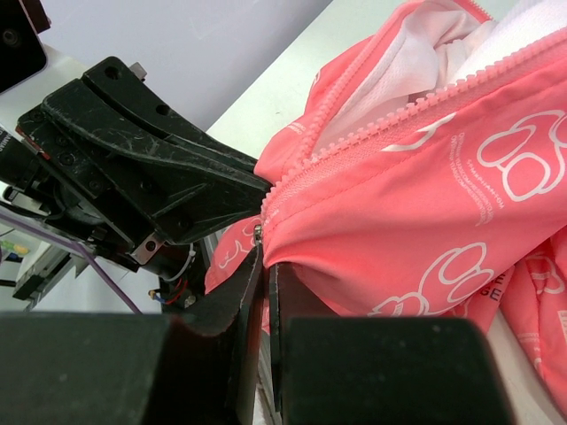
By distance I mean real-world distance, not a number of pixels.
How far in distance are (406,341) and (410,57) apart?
199 mm

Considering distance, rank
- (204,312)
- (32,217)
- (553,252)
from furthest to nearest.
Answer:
(32,217) → (553,252) → (204,312)

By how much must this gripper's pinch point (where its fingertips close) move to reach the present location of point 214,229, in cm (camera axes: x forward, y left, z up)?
(3.9, 3.1, 1.0)

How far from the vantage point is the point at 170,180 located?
0.19 m

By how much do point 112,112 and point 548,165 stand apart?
0.20 meters

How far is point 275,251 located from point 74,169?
12.2 cm

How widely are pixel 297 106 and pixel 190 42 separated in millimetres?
259

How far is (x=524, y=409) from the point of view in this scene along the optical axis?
196mm

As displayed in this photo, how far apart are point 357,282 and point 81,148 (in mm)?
152

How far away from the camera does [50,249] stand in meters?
0.86

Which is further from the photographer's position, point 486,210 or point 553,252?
point 553,252

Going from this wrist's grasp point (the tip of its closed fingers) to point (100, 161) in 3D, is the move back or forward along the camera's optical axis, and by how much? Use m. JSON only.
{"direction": "forward", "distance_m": 0.031}

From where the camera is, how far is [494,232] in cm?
15.4

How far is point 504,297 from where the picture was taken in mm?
221

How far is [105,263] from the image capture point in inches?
26.30

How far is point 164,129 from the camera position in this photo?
0.584 ft

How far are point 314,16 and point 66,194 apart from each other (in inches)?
23.09

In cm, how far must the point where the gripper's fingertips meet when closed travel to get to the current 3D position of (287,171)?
3.7

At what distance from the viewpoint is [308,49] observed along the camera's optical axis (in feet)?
1.92

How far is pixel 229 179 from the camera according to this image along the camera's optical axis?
0.529 feet

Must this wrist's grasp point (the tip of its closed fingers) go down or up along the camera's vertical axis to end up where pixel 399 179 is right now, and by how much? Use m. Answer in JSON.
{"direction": "up", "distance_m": 0.031}

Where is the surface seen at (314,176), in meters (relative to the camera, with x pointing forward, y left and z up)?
(0.129, -0.011, 0.015)

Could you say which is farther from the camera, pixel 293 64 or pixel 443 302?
pixel 293 64

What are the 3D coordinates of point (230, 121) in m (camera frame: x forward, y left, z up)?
(0.639, 0.098, 0.177)

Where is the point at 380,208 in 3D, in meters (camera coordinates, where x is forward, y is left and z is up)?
(0.131, -0.037, 0.004)

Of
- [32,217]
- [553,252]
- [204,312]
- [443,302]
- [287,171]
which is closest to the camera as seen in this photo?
[204,312]

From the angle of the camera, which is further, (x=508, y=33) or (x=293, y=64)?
(x=293, y=64)
